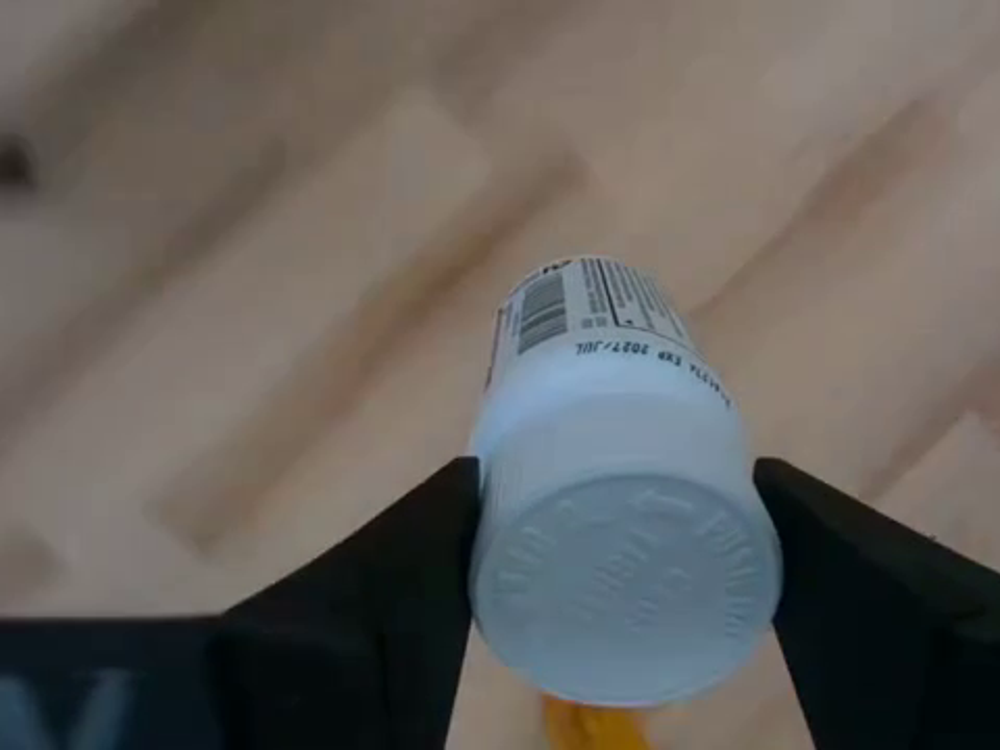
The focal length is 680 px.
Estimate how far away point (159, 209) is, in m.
0.22
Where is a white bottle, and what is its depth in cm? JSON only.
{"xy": [611, 501], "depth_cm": 8.6}
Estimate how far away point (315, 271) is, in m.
0.24
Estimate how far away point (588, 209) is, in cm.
25.8
